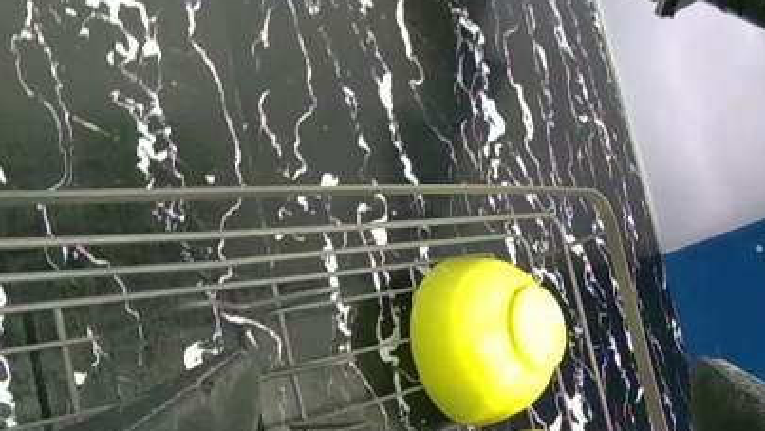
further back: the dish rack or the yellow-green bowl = yellow-green bowl
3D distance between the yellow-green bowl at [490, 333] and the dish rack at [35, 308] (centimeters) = 23.3
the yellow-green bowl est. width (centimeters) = 9.8
